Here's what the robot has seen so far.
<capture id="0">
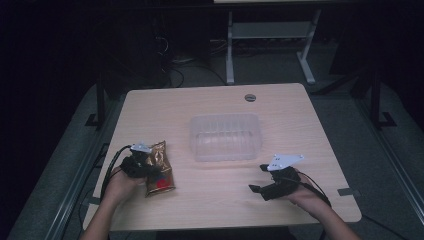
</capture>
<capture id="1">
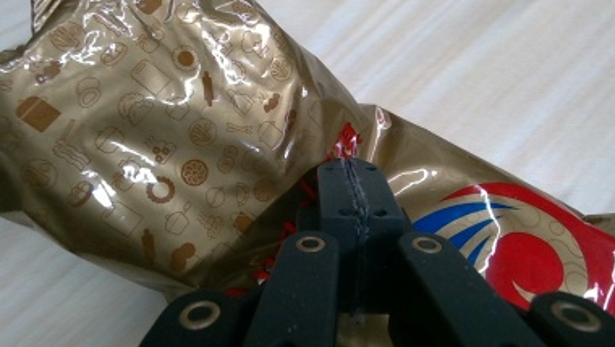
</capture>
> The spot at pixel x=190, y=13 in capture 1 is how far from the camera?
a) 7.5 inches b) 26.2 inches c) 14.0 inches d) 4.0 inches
d
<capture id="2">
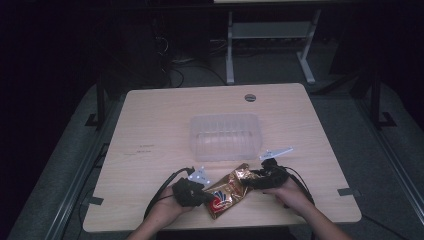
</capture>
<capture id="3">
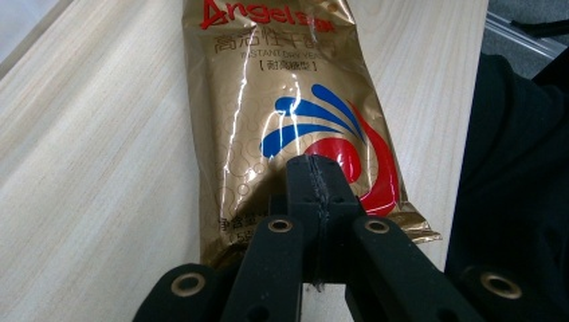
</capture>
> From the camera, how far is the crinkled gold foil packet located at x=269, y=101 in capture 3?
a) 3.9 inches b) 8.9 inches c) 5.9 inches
a
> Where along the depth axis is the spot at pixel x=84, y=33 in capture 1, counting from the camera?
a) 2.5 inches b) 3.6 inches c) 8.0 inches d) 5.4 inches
b
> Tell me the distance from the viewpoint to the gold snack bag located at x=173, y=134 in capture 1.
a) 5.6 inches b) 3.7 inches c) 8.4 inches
b
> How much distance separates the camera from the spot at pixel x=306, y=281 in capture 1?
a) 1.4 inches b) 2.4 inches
b
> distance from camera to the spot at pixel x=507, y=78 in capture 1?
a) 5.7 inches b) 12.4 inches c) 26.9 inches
a
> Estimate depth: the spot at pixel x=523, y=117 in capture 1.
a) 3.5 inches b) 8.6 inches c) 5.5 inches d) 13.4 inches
c
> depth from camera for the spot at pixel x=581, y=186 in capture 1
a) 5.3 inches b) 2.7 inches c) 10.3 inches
a
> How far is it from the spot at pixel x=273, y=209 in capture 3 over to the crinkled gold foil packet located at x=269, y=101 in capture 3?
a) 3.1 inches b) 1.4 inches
b
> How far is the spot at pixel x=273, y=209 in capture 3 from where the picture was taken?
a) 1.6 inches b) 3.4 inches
b
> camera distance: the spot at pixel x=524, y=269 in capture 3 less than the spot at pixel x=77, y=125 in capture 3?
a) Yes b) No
b
